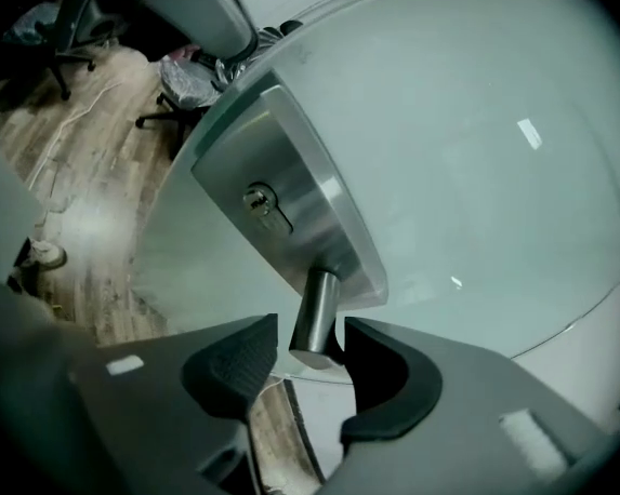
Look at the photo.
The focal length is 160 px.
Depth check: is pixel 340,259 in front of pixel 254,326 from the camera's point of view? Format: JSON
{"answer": false}

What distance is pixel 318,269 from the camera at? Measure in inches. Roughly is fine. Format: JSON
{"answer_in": 4}

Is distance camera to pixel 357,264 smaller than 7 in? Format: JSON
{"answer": true}

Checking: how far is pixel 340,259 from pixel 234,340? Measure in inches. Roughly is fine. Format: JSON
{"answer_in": 3}

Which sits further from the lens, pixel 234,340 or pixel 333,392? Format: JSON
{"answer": "pixel 333,392"}

